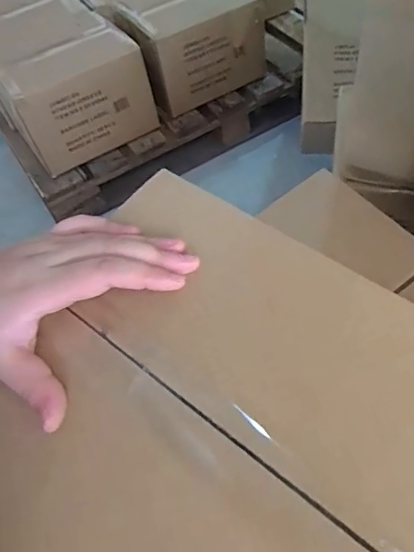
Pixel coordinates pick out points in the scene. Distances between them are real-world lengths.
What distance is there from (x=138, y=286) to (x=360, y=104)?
572 millimetres

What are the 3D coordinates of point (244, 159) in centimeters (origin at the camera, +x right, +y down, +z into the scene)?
(11.0, -33.7, 140.8)

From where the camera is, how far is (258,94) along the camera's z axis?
1.382 metres

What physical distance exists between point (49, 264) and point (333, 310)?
173mm

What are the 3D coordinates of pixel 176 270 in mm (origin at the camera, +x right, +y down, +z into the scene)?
(-18, -3, 309)

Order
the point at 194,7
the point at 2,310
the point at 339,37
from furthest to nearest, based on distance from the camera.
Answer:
the point at 194,7, the point at 339,37, the point at 2,310

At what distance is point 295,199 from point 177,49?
0.624 m

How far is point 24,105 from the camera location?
1.100m

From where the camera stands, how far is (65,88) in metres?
1.103

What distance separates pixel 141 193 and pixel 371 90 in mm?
487

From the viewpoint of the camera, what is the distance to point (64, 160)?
1214 millimetres

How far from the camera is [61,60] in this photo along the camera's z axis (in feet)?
3.799

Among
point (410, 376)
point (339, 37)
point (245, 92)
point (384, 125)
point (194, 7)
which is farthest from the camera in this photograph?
point (245, 92)

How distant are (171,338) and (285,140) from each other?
1208 millimetres

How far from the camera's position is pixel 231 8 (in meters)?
1.220

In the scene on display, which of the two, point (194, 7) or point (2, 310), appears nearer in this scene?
point (2, 310)

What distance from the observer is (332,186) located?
2.589ft

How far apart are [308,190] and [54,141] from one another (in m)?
0.668

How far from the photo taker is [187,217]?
0.341m

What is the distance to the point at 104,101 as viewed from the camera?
1.157m

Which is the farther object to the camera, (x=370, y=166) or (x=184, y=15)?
(x=184, y=15)

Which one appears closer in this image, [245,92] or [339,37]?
[339,37]

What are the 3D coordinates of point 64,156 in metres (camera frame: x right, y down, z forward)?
(-0.338, -0.288, 1.209)
